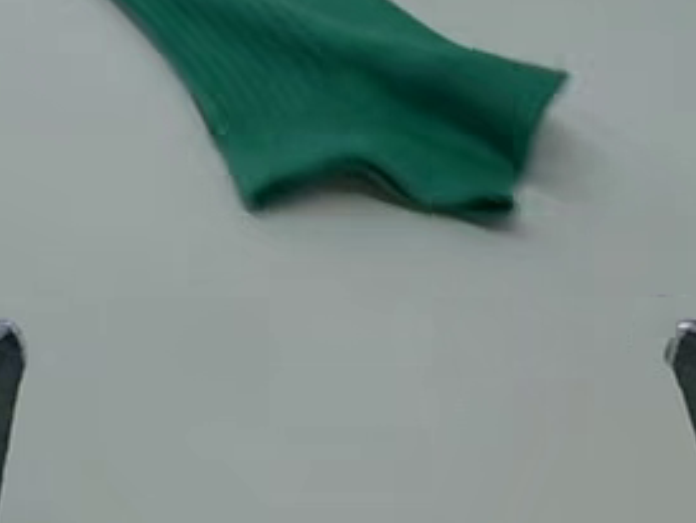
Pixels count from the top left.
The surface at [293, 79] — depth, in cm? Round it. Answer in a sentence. The estimated depth of the surface at [293, 79] from the camera is 24 centimeters.
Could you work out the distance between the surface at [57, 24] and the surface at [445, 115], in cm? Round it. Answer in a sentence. The vector from the surface at [57, 24] to the surface at [445, 115] has a length of 10 centimeters.
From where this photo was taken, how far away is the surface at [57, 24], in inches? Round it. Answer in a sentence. From the viewpoint of this photo, the surface at [57, 24] is 10 inches away.
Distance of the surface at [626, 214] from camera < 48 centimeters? yes
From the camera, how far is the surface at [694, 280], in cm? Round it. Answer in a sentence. The range from the camera to the surface at [694, 280] is 23 centimeters.
